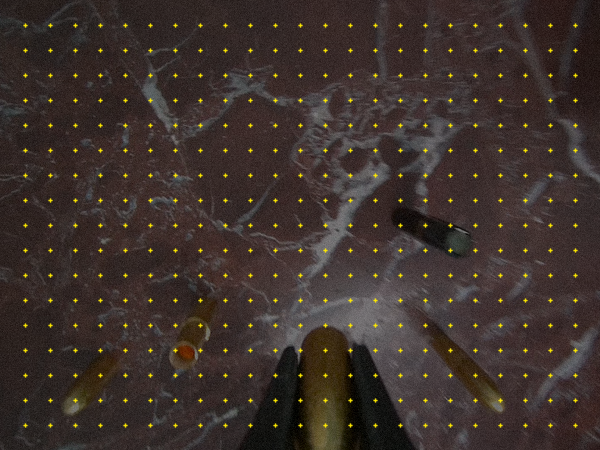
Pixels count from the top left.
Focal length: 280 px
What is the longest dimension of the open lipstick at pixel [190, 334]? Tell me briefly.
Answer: 2.2 inches end to end.
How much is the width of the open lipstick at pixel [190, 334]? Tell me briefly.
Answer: About 0.8 inches, judging by the image.
